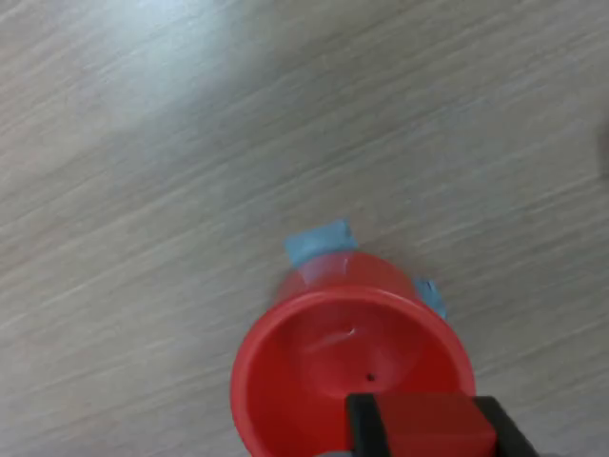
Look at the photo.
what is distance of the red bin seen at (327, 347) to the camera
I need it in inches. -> Somewhere near 11.6 in.
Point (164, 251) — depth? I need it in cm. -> Roughly 29.5 cm.
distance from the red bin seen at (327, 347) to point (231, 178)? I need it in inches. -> They're about 3.9 in apart.
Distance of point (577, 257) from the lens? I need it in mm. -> About 285 mm from the camera.
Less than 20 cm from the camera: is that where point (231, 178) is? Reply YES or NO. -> NO.
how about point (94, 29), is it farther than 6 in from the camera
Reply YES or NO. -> YES.
